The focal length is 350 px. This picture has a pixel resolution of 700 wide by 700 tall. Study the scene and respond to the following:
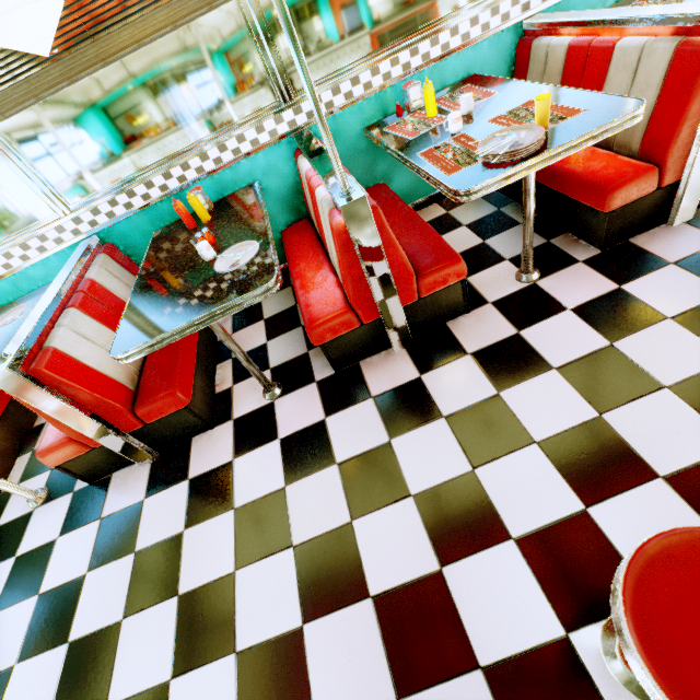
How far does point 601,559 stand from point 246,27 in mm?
3632

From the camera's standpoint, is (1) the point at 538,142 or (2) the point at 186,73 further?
(2) the point at 186,73

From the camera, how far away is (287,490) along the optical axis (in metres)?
2.02

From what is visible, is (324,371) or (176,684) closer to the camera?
(176,684)

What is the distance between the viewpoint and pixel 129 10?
2229 millimetres

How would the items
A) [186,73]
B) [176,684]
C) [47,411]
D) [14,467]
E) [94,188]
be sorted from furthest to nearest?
[14,467], [94,188], [186,73], [47,411], [176,684]

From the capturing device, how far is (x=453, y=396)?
80.6 inches

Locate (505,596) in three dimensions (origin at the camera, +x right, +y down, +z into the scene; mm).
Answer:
(618, 978, 1388)

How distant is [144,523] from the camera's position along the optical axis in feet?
7.23

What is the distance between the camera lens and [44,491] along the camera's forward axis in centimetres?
268

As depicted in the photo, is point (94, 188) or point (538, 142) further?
point (94, 188)

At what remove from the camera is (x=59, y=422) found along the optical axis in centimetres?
215

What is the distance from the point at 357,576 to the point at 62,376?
192 cm

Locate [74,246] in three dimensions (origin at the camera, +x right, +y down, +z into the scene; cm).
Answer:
(-235, -88, 299)

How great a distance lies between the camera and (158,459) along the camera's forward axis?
252 centimetres

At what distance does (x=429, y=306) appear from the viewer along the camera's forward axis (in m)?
2.31

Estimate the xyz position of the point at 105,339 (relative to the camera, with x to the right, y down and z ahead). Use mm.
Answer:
(-1663, -71, 2381)

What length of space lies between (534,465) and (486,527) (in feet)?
1.23

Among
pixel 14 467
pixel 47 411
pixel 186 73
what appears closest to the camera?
pixel 47 411

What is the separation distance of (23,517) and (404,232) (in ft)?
11.5

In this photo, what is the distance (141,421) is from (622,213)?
340 cm

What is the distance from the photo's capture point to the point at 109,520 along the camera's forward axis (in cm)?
232

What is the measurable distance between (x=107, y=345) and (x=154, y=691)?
1.92m
